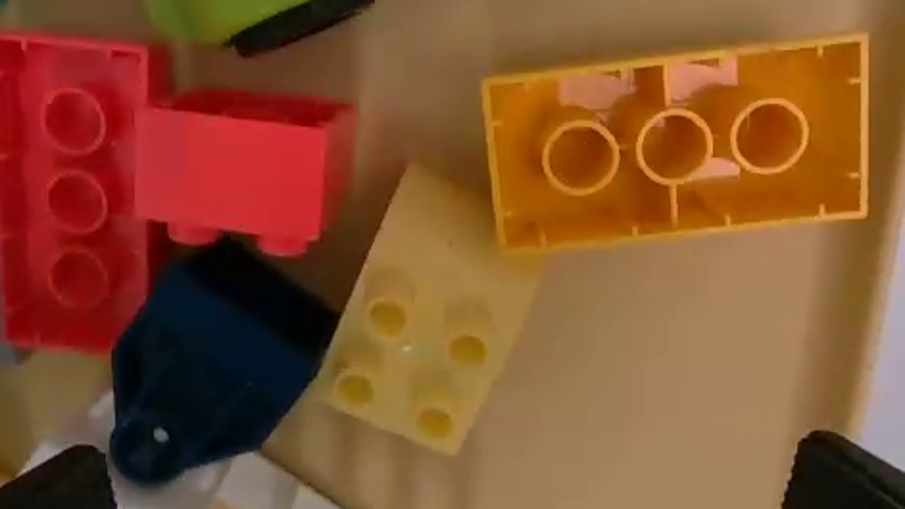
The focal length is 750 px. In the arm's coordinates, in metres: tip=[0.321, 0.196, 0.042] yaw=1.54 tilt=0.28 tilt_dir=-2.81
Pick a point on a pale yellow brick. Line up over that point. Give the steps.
Pale yellow brick: at (427, 290)
Where the gripper would land: (476, 345)
Gap right in the picture: about -0.010 m
Gap up in the picture: about 0.011 m
Picture right, in the arm's axes = (cos(yaw), sin(yaw)) = (cos(1.54), sin(1.54)) = (0.031, 1.000)
Picture up, in the arm's axes = (-sin(yaw), cos(yaw)) = (-1.000, 0.031)
Move = gap right * picture right + gap up * picture up = -0.010 * (0.031, 1.000) + 0.011 * (-1.000, 0.031) = (-0.011, -0.010) m
New position = tip + move = (0.321, 0.196) + (-0.011, -0.010) = (0.310, 0.186) m
Length of the move = sqrt((-0.011)^2 + (-0.010)^2) = 0.015 m
Lined up to begin with (within 0.02 m)? 0.015 < 0.02, so yes
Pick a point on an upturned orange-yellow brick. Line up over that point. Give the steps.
Upturned orange-yellow brick: at (777, 137)
Where the gripper would land: (476, 345)
Gap right in the picture: about 0.053 m
Gap up in the picture: about 0.040 m
Picture right, in the arm's axes = (cos(yaw), sin(yaw)) = (cos(1.54), sin(1.54)) = (0.031, 1.000)
Picture up, in the arm's axes = (-sin(yaw), cos(yaw)) = (-1.000, 0.031)
Move = gap right * picture right + gap up * picture up = 0.053 * (0.031, 1.000) + 0.040 * (-1.000, 0.031) = (-0.038, 0.054) m
New position = tip + move = (0.321, 0.196) + (-0.038, 0.054) = (0.283, 0.250) m
Length of the move = sqrt((-0.038)^2 + 0.054^2) = 0.066 m
Lined up to begin with (within 0.02 m)? 0.066 >= 0.02, so no
